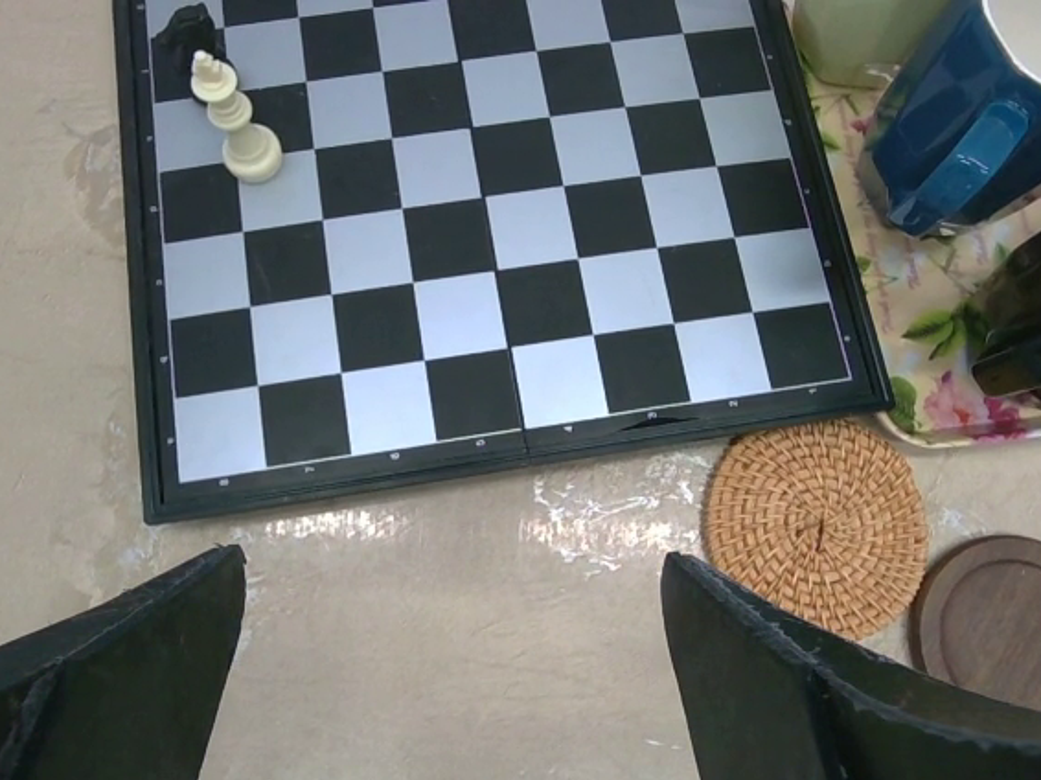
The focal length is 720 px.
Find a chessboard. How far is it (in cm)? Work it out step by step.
Pixel: (543, 234)
Edge pixels: (128, 261), (836, 207)
Size in the image = √((836 - 128)² + (261 - 207)²) = 710 px
True size ≈ 31.4 cm
Distance = focal length × true size / size in the image = 720 × 31.4 / 710 = 31.8 cm
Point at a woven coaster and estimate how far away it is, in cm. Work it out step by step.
Pixel: (813, 510)
Edge pixels: (718, 465), (924, 568)
Size in the image = √((924 - 718)² + (568 - 465)²) = 230 px
True size ≈ 9.7 cm
Distance = focal length × true size / size in the image = 720 × 9.7 / 230 = 30.4 cm
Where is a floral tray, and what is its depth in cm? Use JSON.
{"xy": [918, 284], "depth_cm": 33.2}
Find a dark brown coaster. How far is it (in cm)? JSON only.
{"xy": [992, 606], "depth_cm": 30.1}
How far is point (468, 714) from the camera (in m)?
0.29
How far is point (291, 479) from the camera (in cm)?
29.3
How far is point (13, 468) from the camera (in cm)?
31.3
